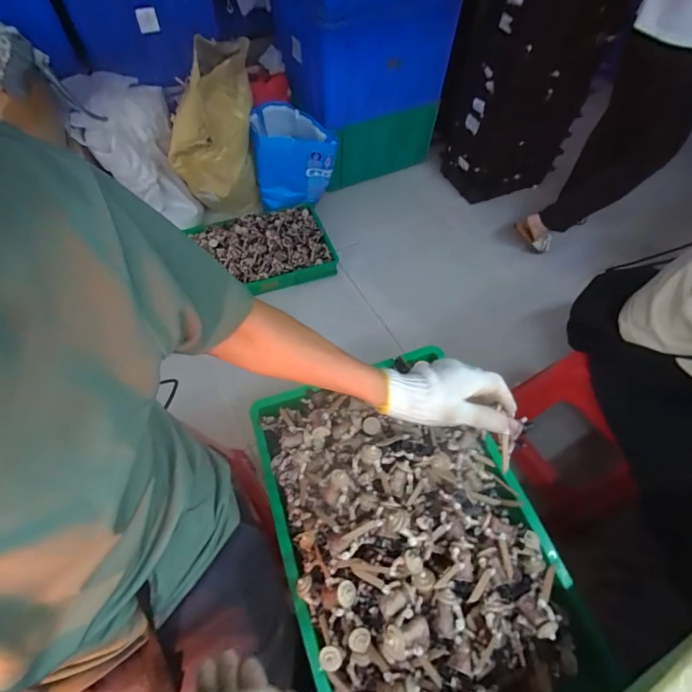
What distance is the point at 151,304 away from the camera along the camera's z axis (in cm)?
27.1

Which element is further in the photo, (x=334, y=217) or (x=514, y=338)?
(x=334, y=217)

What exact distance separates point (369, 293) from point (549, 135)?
0.939m

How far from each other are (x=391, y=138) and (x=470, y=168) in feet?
1.180

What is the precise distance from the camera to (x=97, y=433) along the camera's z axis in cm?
26.7

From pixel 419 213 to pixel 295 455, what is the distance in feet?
4.437

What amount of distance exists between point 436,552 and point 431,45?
1.575 meters

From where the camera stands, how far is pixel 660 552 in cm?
84.7

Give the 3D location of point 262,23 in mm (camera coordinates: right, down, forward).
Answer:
(-308, -1185, 1428)

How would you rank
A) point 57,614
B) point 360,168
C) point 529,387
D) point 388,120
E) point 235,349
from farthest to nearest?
point 360,168, point 388,120, point 529,387, point 235,349, point 57,614

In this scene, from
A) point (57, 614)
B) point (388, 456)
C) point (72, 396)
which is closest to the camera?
point (72, 396)

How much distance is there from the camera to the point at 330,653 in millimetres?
478

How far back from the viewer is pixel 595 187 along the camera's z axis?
1387mm

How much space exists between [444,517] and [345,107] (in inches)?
60.37

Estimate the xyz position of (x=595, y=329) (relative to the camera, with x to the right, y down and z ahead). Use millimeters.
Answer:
(480, -32, 745)

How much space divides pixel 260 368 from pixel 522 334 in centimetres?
112.4

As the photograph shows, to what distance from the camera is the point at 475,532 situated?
0.535m

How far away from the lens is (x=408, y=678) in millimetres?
446

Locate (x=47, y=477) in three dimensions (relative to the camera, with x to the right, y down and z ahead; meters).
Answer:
(-0.184, 0.081, 0.238)

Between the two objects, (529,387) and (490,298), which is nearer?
(529,387)

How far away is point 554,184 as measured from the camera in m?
1.865

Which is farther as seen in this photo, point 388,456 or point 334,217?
point 334,217

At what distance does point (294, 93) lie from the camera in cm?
152.3
